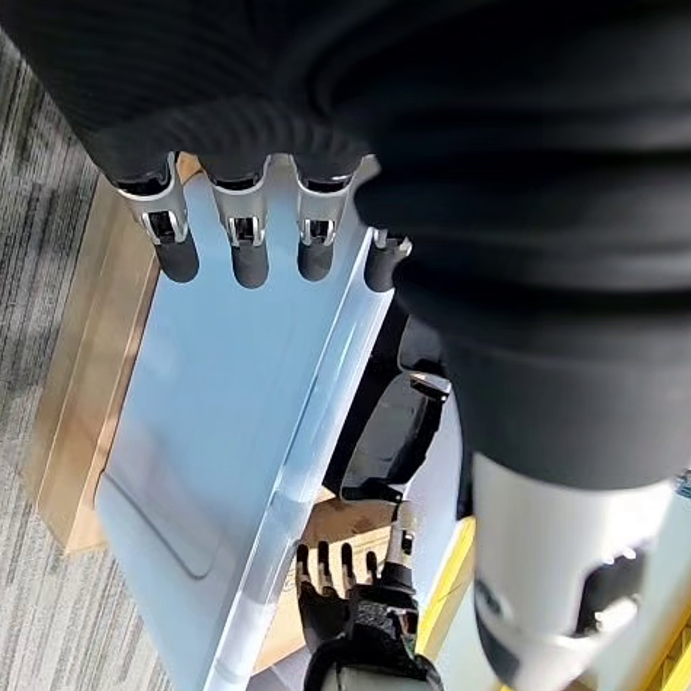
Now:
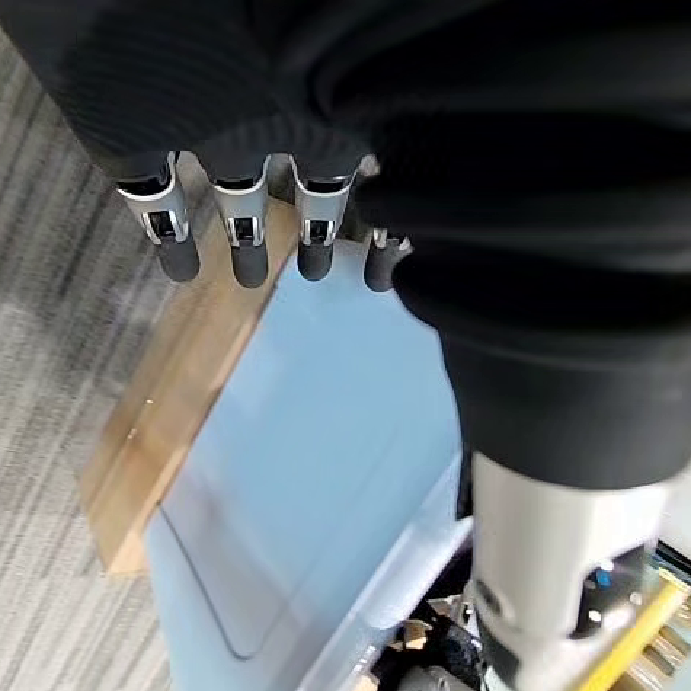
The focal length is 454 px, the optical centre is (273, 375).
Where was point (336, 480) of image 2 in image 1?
[246, 386]
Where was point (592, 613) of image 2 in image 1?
on the gripper
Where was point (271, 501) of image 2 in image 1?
[195, 427]
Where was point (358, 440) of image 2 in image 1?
[258, 342]
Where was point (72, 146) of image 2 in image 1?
out of view
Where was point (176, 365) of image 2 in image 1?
[90, 333]
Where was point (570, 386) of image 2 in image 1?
on the gripper
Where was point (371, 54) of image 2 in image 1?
on the gripper
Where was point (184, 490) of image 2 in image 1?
[119, 449]
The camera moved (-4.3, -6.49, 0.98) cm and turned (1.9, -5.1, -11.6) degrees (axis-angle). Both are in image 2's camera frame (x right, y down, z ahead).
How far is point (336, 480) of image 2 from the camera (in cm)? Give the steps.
In image 1: (246, 386)
Lens distortion: small
Corrected for the turn = (246, 386) rotated by (-1.9, 5.1, 11.6) degrees = (283, 399)
Disparity in y = 399 - 480 = -81 px
Pixels from centre = 399 - 375 = 24 px
Depth = (focal length × move down - pixels from centre × move ahead) / disparity = (454 × (-6.49) - 24 × 0.98) / (-81) = (-2946.46 - 23.52) / (-81) = -2969.98 / (-81) = 36.7 cm
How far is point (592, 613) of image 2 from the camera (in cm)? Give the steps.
In image 1: it moves with the camera, so can't triangulate
Depth by eye ≈ 8.8 cm
